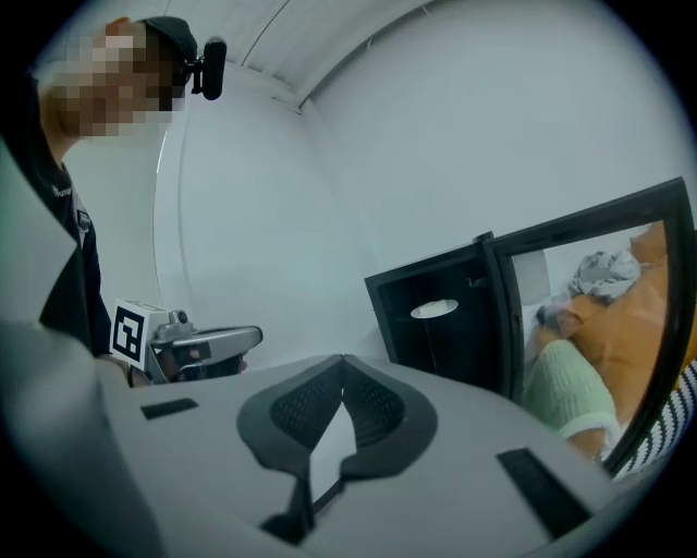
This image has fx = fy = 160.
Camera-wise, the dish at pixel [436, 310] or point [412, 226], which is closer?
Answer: The dish at pixel [436, 310].
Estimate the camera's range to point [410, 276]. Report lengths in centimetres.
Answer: ~45.1 cm.
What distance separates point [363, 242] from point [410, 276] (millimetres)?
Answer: ~718 mm.
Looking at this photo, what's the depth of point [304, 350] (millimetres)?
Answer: ~712 mm.
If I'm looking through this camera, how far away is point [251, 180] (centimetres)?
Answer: ~72.5 cm.
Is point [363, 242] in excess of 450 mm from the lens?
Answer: Yes.
